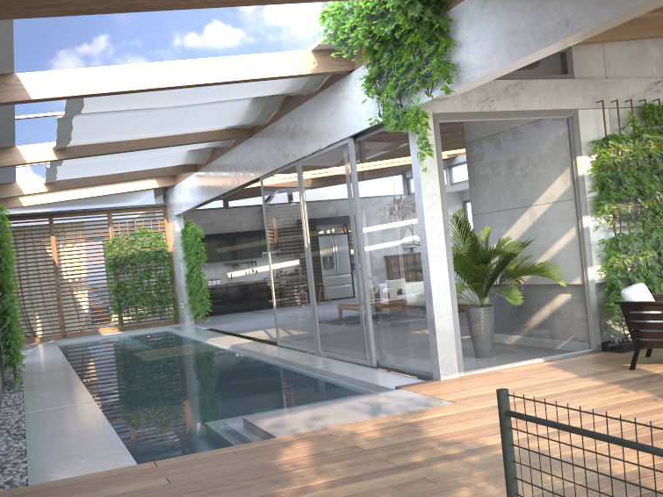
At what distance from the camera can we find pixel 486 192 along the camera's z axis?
26.4 feet

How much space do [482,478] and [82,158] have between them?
10.2m

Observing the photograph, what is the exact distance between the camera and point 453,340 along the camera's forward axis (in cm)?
776

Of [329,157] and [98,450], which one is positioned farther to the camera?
[329,157]

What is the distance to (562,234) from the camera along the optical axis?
8387 mm

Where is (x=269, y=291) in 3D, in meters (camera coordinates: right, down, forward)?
(-1.79, 1.22, 22.30)

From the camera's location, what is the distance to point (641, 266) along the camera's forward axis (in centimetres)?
875

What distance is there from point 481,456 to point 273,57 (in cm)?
526

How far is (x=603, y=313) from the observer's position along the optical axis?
8495 mm

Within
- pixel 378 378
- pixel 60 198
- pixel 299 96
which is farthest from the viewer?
pixel 60 198

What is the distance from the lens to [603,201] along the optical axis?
27.3 feet

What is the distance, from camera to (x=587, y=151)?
28.0 feet

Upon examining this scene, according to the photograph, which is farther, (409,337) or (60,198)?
(60,198)

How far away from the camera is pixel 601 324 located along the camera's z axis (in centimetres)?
859

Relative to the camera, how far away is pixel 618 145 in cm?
848

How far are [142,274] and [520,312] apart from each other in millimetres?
13401

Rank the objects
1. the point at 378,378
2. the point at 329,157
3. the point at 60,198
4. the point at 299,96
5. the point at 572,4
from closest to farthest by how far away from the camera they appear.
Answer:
the point at 572,4 < the point at 378,378 < the point at 329,157 < the point at 299,96 < the point at 60,198

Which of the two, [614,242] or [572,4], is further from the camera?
[614,242]

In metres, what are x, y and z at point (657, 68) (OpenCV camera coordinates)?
(3.73, -2.07, 8.96)

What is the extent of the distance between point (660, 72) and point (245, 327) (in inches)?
411

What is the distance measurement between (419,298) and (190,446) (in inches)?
117

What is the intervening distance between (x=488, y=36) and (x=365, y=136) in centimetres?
275

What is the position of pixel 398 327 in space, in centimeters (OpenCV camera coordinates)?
(74, 88, 867)
